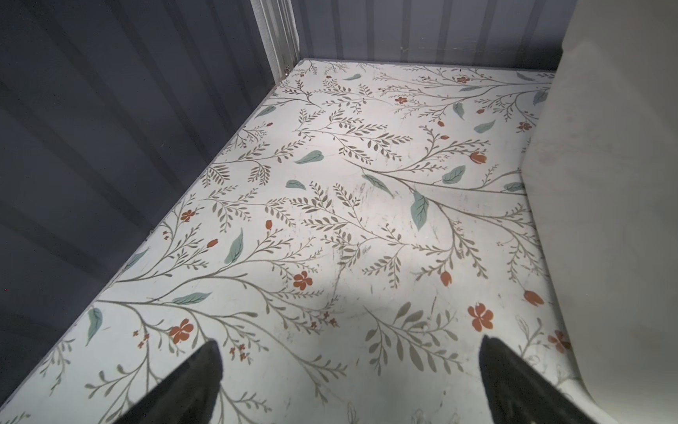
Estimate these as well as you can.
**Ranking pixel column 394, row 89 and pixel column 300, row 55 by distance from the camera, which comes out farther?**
pixel column 300, row 55

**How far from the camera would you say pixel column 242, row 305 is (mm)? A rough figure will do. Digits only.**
202

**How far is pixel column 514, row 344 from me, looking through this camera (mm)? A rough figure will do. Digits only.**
162

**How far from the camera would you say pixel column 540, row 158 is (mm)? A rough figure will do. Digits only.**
193

